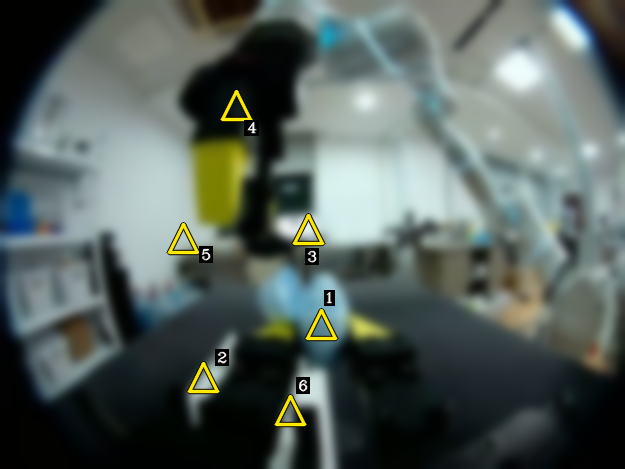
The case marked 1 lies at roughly 80 millimetres from the camera.
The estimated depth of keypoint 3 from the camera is 2616 millimetres.
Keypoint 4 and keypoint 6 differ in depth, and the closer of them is keypoint 4.
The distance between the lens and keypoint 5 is 2349 millimetres.
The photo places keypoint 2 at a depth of 181 millimetres.
